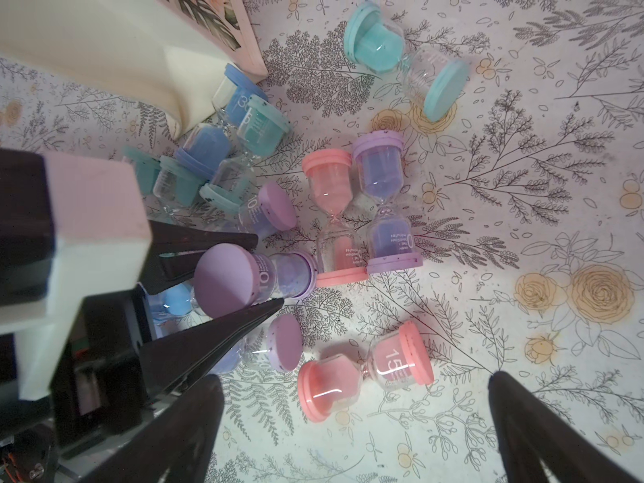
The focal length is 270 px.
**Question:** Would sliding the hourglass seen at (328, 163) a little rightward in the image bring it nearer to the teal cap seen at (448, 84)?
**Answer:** Yes.

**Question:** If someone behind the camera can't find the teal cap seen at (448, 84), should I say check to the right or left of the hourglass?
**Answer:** Right.

